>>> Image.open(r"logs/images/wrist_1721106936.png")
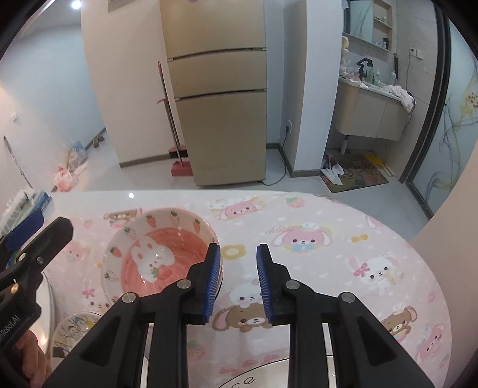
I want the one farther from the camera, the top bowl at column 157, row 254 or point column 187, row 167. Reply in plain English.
I think point column 187, row 167.
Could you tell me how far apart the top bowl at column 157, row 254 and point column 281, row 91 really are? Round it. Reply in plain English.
I'd say 156 cm.
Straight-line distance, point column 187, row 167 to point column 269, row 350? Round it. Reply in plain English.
The distance is about 145 cm.
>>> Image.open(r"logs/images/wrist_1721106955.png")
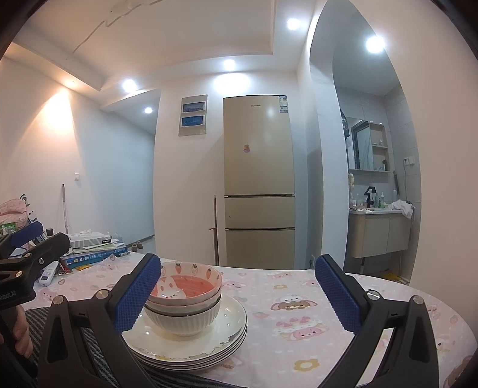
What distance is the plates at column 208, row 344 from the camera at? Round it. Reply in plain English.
It's about 19 cm away.
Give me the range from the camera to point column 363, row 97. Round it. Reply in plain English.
Maybe 175 cm.
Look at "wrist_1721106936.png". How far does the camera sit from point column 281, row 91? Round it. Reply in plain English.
I'd estimate 137 cm.
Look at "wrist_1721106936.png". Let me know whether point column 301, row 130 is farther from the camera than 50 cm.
yes
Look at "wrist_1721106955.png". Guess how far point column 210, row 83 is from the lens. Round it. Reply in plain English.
192 cm.
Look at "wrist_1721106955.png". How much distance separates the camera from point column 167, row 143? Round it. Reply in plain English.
195 cm, roughly.
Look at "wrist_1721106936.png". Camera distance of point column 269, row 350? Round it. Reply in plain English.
15 cm, roughly.
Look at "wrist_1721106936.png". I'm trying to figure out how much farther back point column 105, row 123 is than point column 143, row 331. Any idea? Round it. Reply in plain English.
129 cm farther.
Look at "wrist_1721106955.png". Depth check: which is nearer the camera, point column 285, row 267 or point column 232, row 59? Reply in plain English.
Looks like point column 285, row 267.
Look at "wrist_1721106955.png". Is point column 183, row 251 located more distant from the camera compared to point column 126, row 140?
no
